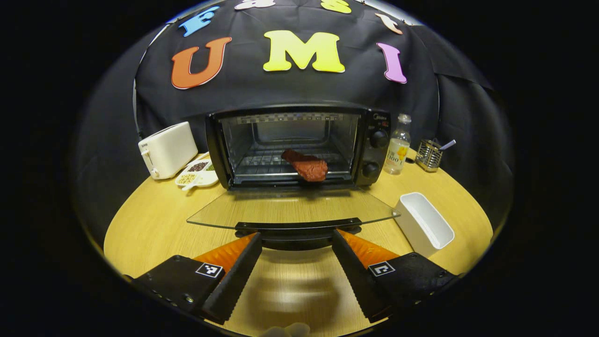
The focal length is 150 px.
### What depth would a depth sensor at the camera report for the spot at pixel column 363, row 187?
12.5 inches

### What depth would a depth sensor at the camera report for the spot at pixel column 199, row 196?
11.5 inches

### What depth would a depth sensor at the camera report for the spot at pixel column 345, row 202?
11.0 inches

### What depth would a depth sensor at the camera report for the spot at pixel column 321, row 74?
18.6 inches

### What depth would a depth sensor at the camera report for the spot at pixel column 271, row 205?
10.9 inches

